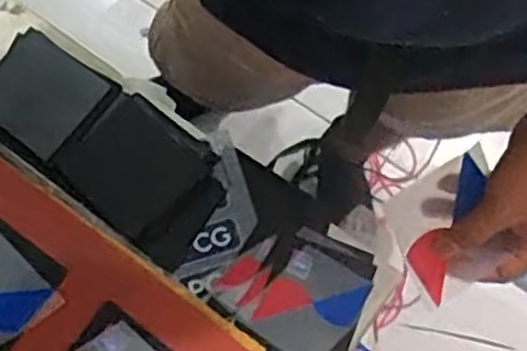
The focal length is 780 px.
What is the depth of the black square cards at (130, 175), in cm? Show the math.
Edge pixels: (94, 211), (179, 126)
Actual span ≈ 11.0 cm
Span in pixels = √((179 - 94)² + (211 - 126)²) = 120 px
Depth = focal length × actual span / span in pixels = 780 × 11.0 / 120 = 71.5 cm
